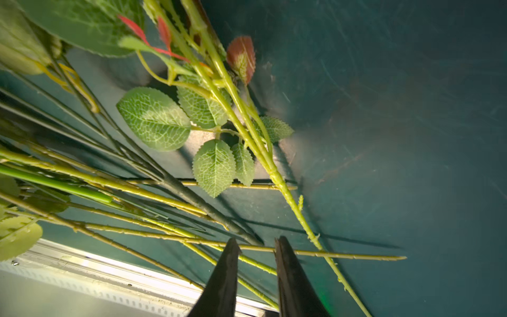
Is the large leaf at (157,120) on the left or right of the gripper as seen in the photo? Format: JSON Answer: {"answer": "left"}
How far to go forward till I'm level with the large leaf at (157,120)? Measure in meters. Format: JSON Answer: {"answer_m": 0.042}
